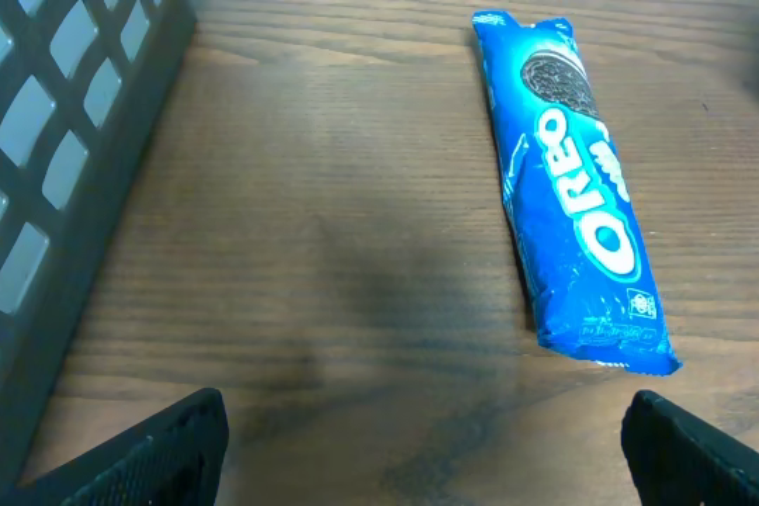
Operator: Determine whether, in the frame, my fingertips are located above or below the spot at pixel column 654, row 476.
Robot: above
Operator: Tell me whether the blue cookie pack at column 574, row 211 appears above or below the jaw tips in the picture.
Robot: above
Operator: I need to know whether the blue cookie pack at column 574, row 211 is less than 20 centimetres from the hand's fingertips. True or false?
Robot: true
